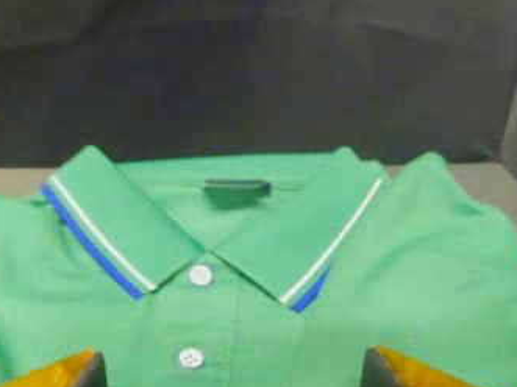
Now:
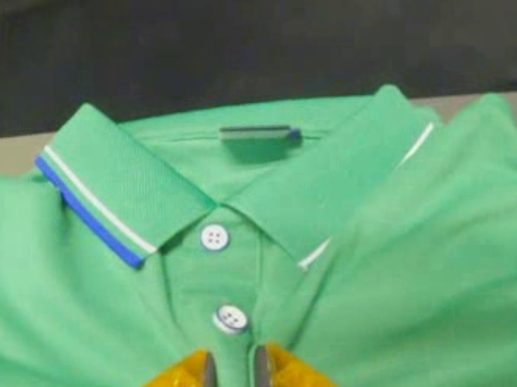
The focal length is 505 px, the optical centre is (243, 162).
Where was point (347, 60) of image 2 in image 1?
[320, 123]
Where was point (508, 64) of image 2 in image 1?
[472, 137]
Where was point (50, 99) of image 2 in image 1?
[40, 136]
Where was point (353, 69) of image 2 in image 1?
[325, 132]
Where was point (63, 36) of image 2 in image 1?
[57, 76]
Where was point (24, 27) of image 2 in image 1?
[22, 63]
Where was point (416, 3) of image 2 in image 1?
[391, 73]
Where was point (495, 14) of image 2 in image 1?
[465, 87]
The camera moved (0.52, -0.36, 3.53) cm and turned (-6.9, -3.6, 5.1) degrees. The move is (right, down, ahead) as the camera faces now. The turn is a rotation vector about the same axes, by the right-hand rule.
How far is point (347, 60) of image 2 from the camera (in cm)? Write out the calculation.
In image 1: (320, 123)
Lens distortion: too large to triangulate
Estimated depth ≈ 62.6 cm
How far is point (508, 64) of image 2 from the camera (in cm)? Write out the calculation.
In image 1: (472, 137)
Lens distortion: too large to triangulate
Estimated depth ≈ 57.9 cm
